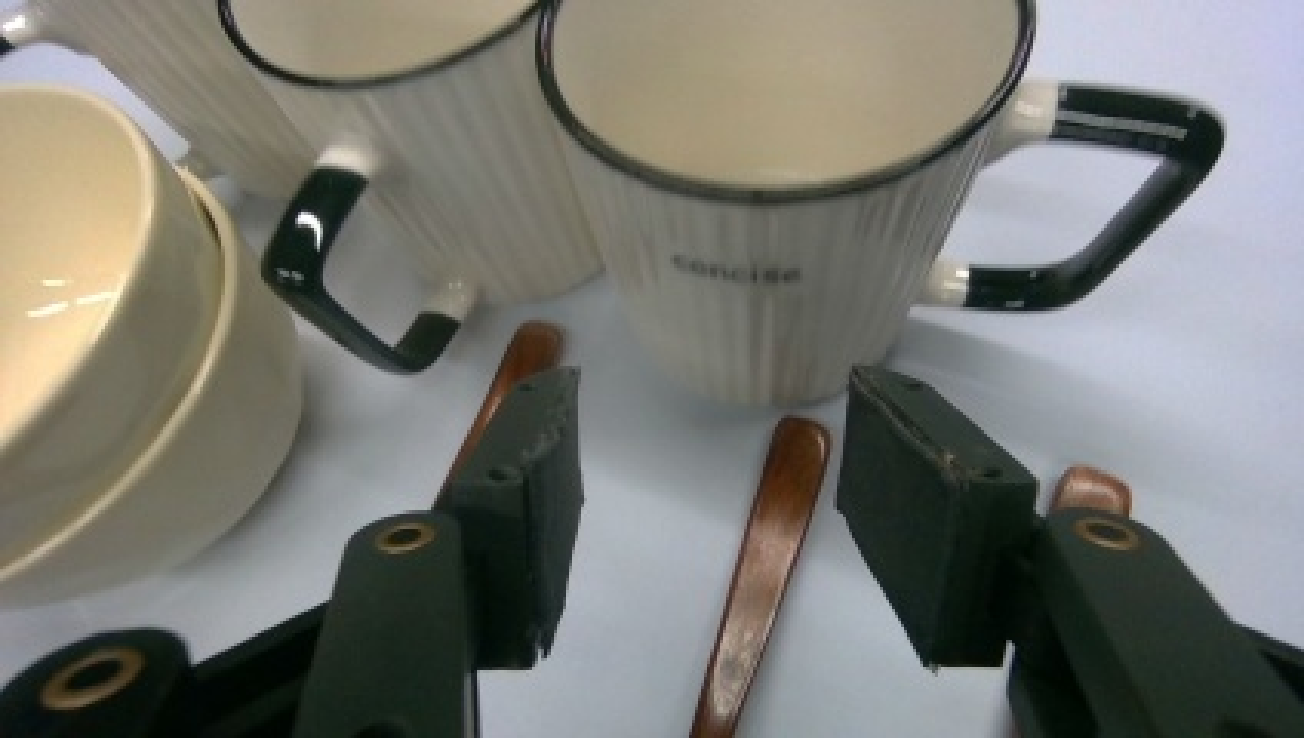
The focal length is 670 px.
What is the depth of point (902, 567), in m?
0.082
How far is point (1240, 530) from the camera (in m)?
0.163
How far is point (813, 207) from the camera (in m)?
0.105
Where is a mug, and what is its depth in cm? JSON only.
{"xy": [785, 130], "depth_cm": 19.4}
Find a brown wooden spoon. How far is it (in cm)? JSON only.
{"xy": [798, 444], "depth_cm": 17.9}
